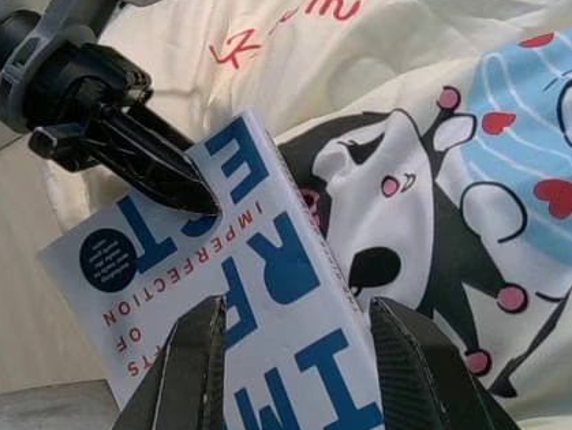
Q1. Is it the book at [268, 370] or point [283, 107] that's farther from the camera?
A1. That would be point [283, 107].

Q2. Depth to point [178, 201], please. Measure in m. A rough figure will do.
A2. 0.27 m or so.

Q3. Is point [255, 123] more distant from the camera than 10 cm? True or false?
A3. true

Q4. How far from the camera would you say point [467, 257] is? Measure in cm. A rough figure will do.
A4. I'd estimate 19 cm.

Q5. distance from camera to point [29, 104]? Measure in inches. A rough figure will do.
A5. Roughly 10 in from the viewpoint.

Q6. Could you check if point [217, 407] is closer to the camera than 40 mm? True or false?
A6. false

